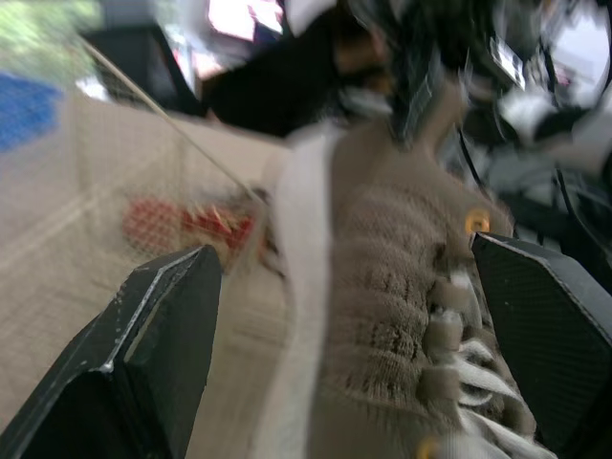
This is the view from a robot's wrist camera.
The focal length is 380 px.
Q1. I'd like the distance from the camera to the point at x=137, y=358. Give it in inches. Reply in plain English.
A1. The distance from the camera to the point at x=137, y=358 comes out to 2.2 in.

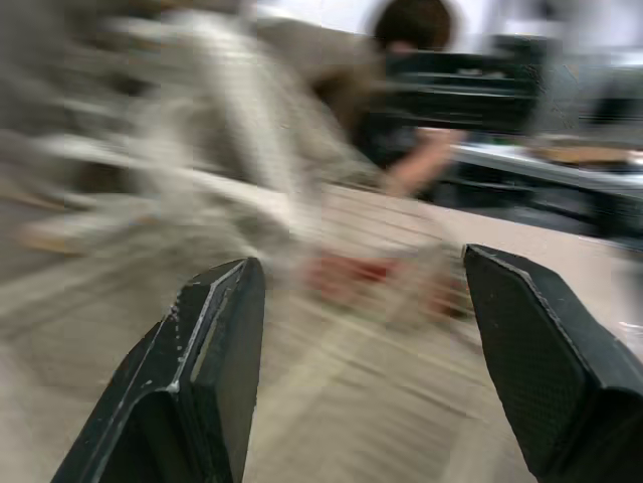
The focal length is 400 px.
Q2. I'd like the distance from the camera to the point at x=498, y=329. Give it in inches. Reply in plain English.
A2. The distance from the camera to the point at x=498, y=329 comes out to 3.3 in.

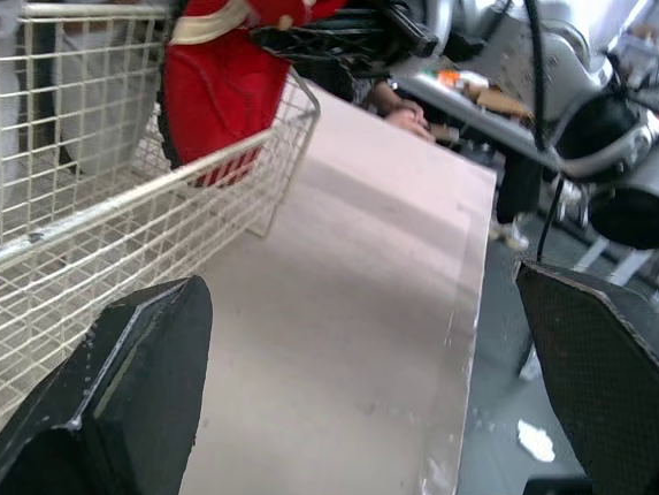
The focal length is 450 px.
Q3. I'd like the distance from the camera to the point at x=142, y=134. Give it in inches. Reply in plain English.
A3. The distance from the camera to the point at x=142, y=134 comes out to 10.4 in.

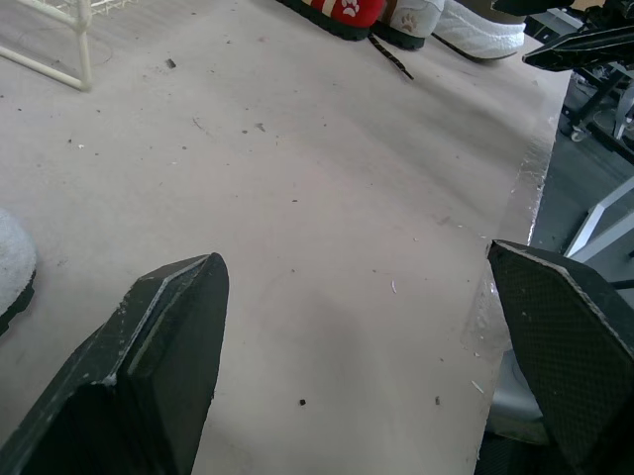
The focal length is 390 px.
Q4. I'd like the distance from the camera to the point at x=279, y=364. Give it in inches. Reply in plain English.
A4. The distance from the camera to the point at x=279, y=364 comes out to 5.0 in.

